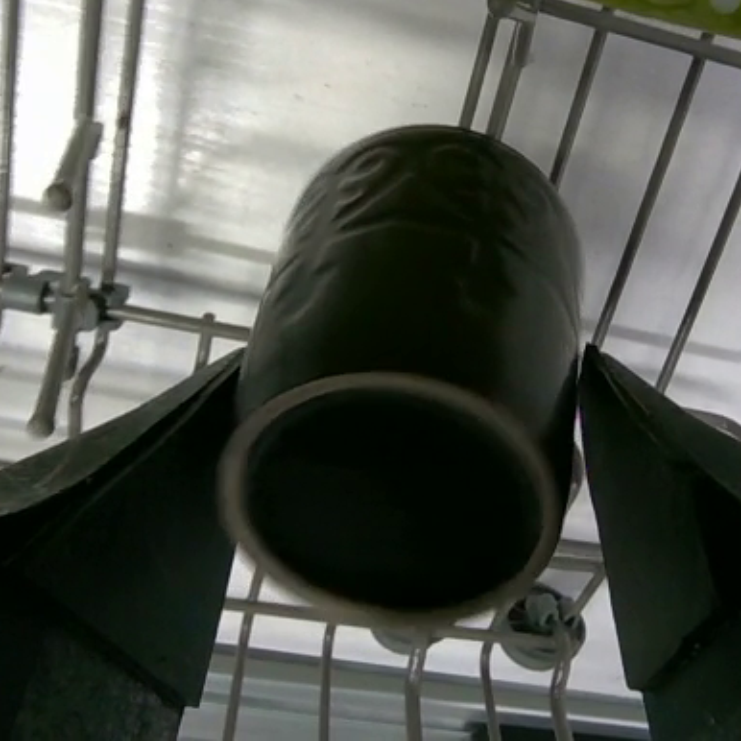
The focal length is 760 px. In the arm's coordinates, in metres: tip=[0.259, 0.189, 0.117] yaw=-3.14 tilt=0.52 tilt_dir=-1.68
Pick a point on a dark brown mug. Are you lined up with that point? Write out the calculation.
Dark brown mug: pixel (396, 482)
Where the gripper would land: (419, 370)
Error right in the image ≈ -0.004 m
Error up in the image ≈ 0.002 m
Image right, in the arm's axes = (cos(yaw), sin(yaw)) = (cos(-3.14), sin(-3.14)) = (-1.000, -0.002)
Image up, in the arm's axes = (-sin(yaw), cos(yaw)) = (0.002, -1.000)
Move = error right × image right + error up × image up = -0.004 × (-1.000, -0.002) + 0.002 × (0.002, -1.000) = (0.004, -0.002) m
Goal = tip + move = (0.259, 0.189) + (0.004, -0.002) = (0.263, 0.187) m
Length of the move = √(0.004² + (-0.002)²) = 0.004 m
Lined up (within 0.02 m)? 0.004 < 0.02, so yes
